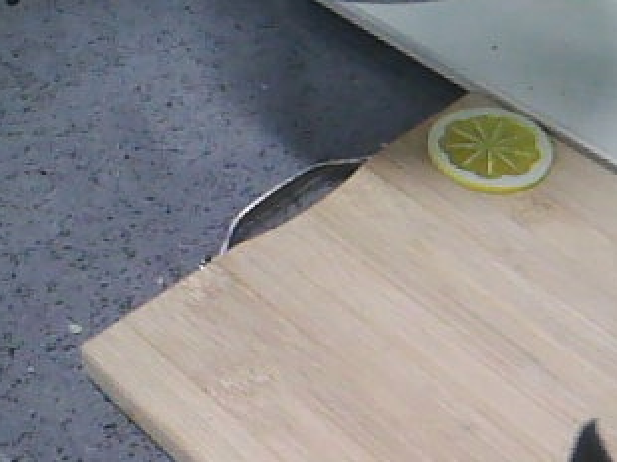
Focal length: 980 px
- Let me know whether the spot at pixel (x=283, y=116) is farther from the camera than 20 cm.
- yes
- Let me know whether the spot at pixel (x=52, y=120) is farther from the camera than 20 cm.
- yes
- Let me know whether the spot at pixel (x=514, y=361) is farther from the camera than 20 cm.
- yes
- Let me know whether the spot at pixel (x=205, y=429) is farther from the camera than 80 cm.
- no
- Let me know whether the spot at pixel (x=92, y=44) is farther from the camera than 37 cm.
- yes
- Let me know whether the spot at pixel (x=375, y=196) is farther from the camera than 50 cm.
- no
